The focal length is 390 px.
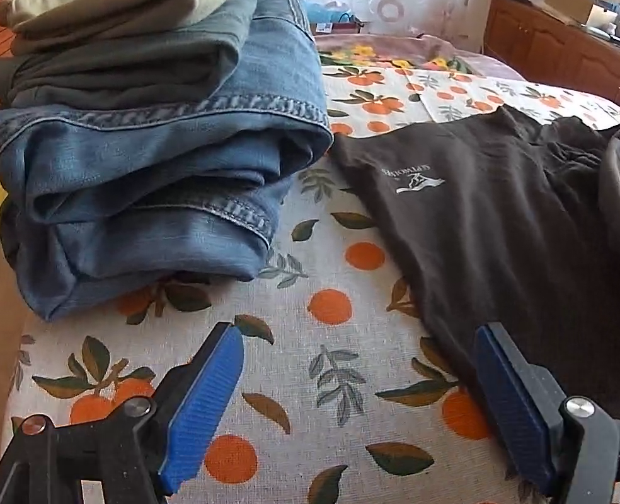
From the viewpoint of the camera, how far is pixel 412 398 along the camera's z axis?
0.506 feet

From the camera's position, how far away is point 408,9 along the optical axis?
1.759m

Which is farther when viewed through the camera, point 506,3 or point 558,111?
point 506,3

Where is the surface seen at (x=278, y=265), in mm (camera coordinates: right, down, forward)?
(-17, 7, 203)

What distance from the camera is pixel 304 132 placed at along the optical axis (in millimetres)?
183

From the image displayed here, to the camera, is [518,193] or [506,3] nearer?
[518,193]

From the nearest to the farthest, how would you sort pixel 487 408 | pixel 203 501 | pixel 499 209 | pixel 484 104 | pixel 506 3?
pixel 203 501, pixel 487 408, pixel 499 209, pixel 484 104, pixel 506 3

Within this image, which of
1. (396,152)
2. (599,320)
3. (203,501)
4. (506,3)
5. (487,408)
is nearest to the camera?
(203,501)

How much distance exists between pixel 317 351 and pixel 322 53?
1187 mm

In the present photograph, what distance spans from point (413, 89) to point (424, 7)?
186.1 centimetres

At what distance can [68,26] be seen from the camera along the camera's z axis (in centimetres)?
12.8

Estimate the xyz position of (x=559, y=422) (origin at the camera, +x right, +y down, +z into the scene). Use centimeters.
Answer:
(5.0, 3.6, 6.3)

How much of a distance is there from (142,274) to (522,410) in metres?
0.158

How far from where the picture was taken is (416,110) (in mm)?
335

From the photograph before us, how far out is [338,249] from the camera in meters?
0.212

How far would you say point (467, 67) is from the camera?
118.6 centimetres

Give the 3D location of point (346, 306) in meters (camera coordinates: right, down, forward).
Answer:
(0.017, 0.026, 0.187)

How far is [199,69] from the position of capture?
14.0 cm

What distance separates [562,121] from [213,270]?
0.354 meters

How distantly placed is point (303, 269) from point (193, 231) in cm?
6.2

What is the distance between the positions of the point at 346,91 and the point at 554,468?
0.362 metres

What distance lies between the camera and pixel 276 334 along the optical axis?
176 millimetres

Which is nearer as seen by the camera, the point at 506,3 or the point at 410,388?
the point at 410,388
